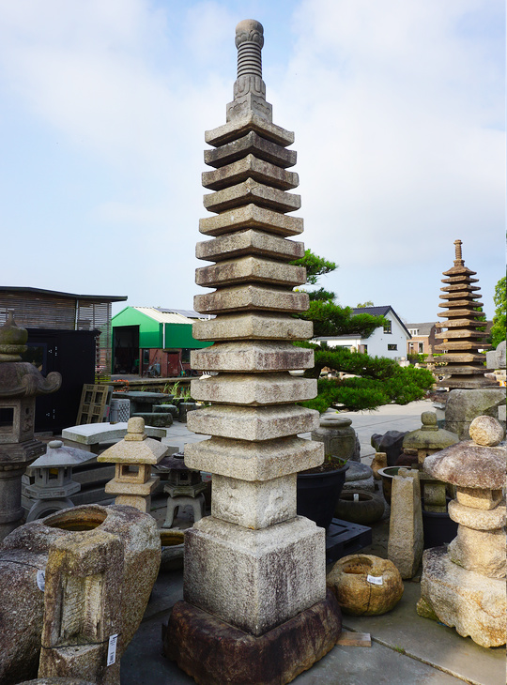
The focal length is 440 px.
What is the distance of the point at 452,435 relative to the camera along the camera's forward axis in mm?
5727

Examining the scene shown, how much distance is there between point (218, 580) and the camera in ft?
10.3

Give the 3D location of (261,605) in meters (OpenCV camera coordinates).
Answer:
(0.05, 1.73, 2.91)

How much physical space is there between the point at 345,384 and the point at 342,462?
1910 mm

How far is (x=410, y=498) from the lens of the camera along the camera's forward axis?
4398 millimetres

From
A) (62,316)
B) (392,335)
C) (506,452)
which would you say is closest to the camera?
(506,452)

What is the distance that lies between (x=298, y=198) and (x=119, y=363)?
29.9 meters

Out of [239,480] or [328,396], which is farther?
[328,396]

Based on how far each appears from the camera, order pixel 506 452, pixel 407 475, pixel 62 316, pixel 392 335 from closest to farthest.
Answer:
pixel 506 452 → pixel 407 475 → pixel 62 316 → pixel 392 335

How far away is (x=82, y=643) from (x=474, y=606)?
2782mm

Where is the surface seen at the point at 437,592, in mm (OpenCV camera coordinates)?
(1468, 2001, 3541)

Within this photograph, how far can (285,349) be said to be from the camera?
3502 millimetres

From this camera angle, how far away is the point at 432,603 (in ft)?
11.7

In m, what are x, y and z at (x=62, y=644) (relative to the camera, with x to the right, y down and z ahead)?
(-0.93, 1.48, 2.16)

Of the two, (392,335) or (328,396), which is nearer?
(328,396)

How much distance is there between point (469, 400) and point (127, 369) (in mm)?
27195

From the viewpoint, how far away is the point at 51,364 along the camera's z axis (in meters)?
11.2

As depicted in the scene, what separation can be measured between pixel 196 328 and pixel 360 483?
13.5ft

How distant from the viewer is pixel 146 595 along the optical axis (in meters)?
3.04

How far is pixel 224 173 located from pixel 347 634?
12.3ft

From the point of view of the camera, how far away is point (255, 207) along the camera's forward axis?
3.34 metres

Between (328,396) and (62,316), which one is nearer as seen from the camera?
(328,396)

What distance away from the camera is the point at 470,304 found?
7.96 metres
